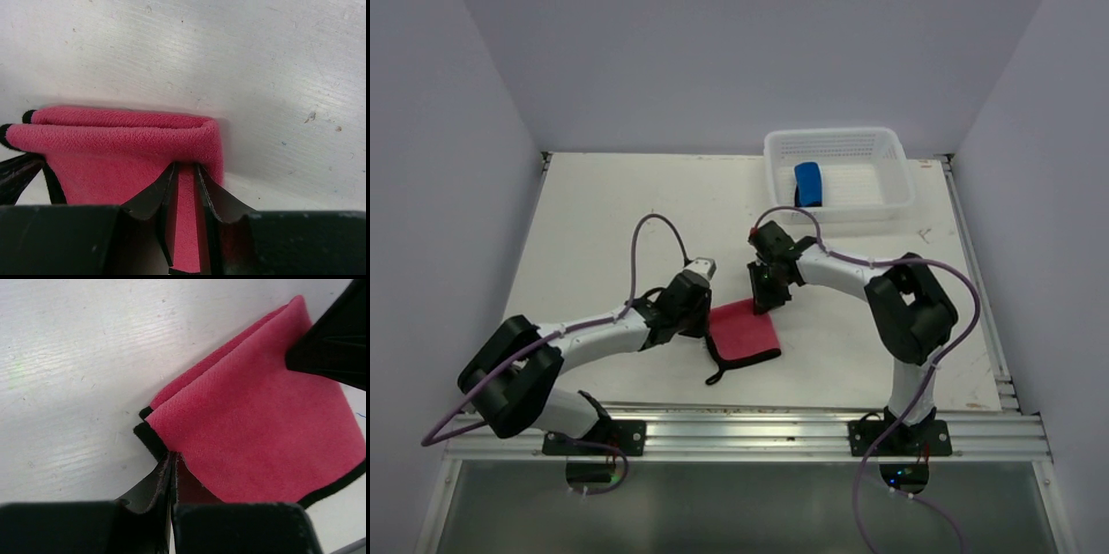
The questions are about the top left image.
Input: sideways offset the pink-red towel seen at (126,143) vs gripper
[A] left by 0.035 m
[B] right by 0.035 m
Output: [A]
